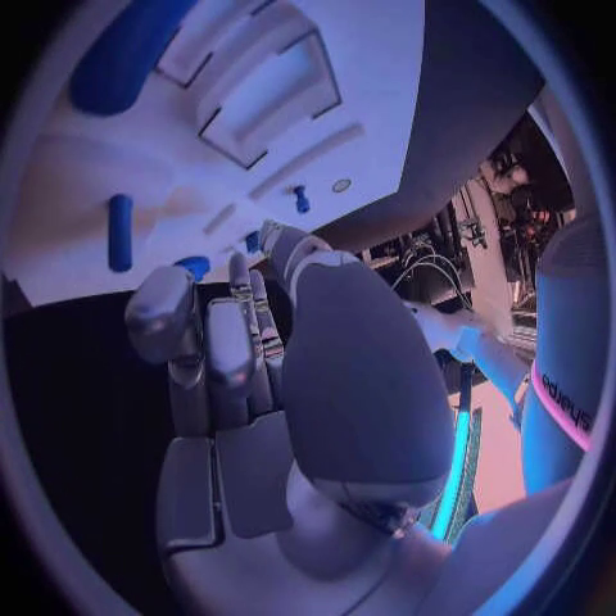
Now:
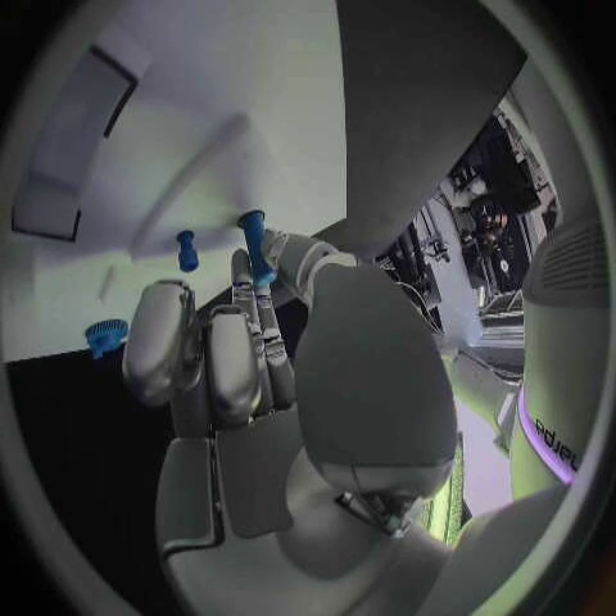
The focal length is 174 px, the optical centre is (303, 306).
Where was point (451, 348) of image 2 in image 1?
[480, 323]
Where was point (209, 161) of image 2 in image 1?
[333, 143]
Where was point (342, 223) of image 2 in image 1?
[392, 197]
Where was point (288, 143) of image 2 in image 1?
[376, 139]
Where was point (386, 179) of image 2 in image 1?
[432, 164]
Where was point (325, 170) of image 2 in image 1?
[392, 157]
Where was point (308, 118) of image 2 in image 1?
[391, 127]
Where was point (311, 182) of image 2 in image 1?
[382, 164]
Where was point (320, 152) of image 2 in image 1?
[392, 146]
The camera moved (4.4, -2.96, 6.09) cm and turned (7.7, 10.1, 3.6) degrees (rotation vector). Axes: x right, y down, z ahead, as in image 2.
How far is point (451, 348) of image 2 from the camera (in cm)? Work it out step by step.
In image 1: (480, 323)
Lens distortion: too large to triangulate
Estimated depth ≈ 38.3 cm
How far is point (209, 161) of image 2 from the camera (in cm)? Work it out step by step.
In image 1: (333, 143)
Lens distortion: too large to triangulate
Estimated depth ≈ 6.8 cm
